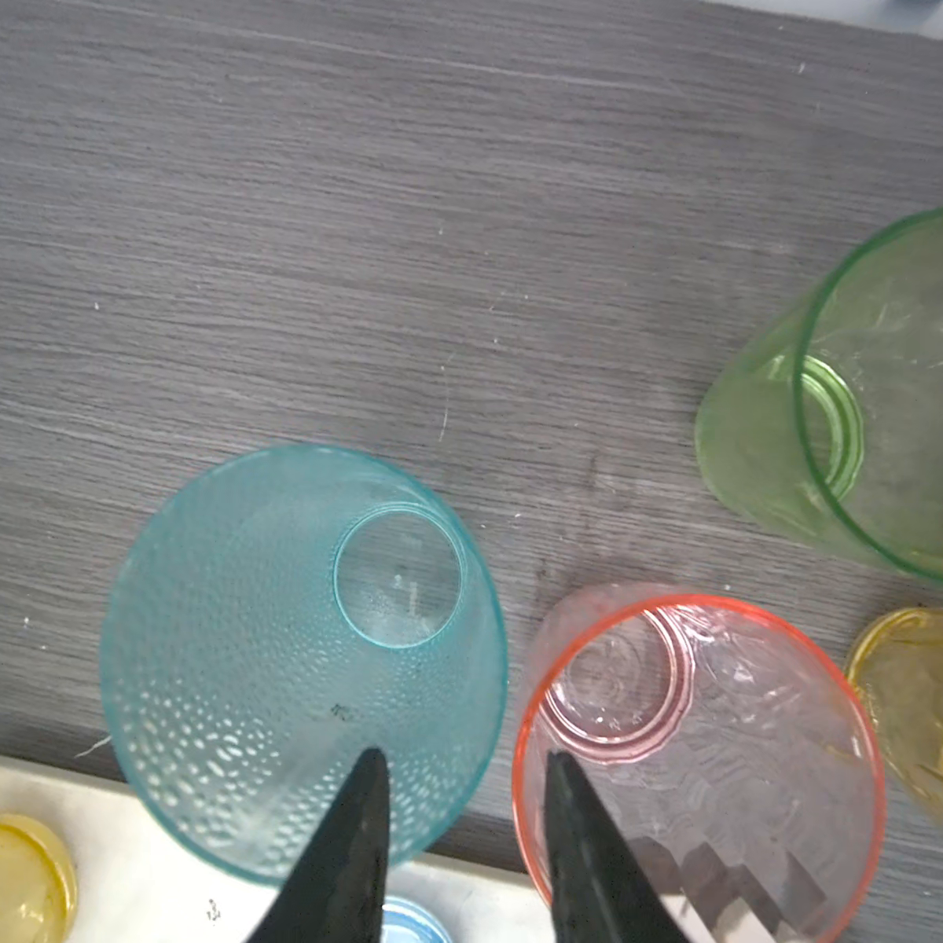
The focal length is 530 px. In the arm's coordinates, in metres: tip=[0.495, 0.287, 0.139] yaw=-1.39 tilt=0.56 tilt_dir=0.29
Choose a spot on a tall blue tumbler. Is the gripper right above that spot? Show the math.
Tall blue tumbler: at (352, 630)
Spot straight below the gripper: (486, 761)
Offset right in the picture ≈ -0.059 m
Offset up in the picture ≈ 0.004 m
Picture right, in the arm's axes = (cos(yaw), sin(yaw)) = (cos(-1.39), sin(-1.39)) = (0.180, -0.984)
Picture up, in the arm's axes = (-sin(yaw), cos(yaw)) = (0.984, 0.180)
Move = offset right × picture right + offset up × picture up = -0.059 × (0.180, -0.984) + 0.004 × (0.984, 0.180) = (-0.007, 0.059) m
Target = tip + move = (0.495, 0.287) + (-0.007, 0.059) = (0.488, 0.346) m
Distance to move = √((-0.007)² + 0.059²) = 0.059 m
Lined up (within 0.02 m)? 0.059 ≥ 0.02, so no
